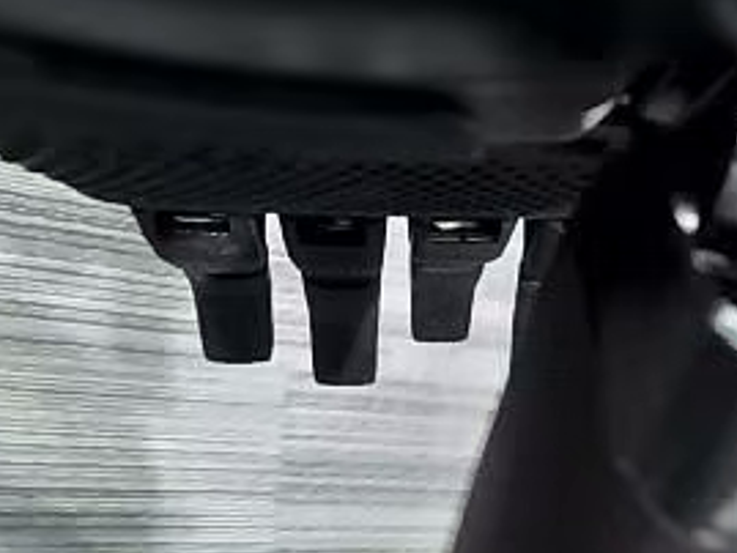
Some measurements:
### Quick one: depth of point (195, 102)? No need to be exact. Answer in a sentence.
From the viewpoint of this photo, point (195, 102) is 3 inches away.

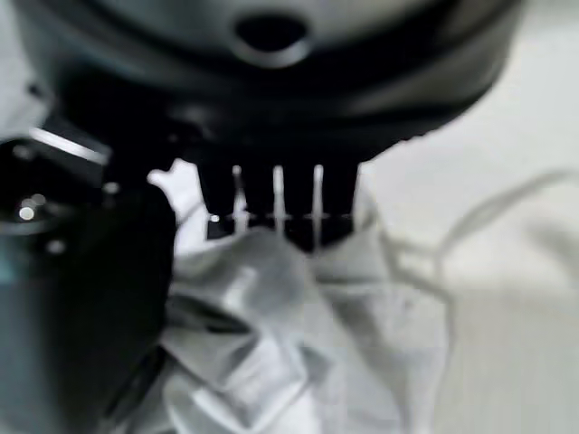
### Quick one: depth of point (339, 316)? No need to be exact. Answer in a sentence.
From the viewpoint of this photo, point (339, 316) is 4 inches away.

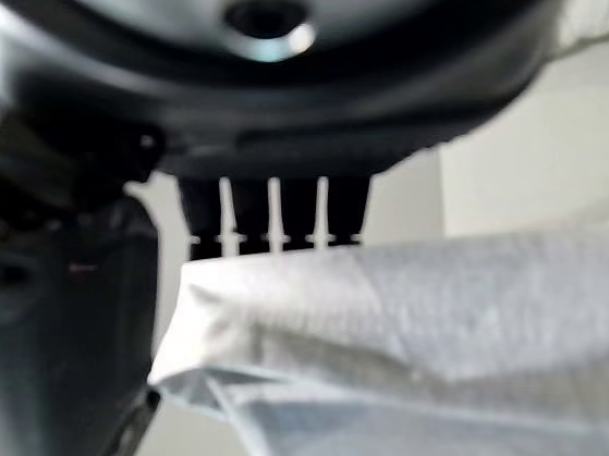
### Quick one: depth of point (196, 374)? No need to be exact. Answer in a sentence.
From the viewpoint of this photo, point (196, 374) is 3 inches away.

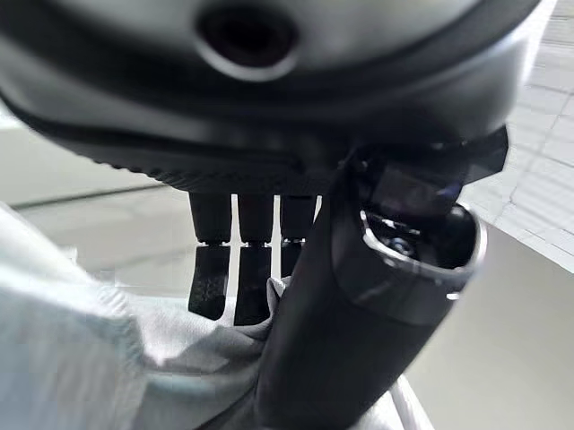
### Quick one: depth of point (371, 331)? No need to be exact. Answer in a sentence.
From the viewpoint of this photo, point (371, 331) is 3 inches away.

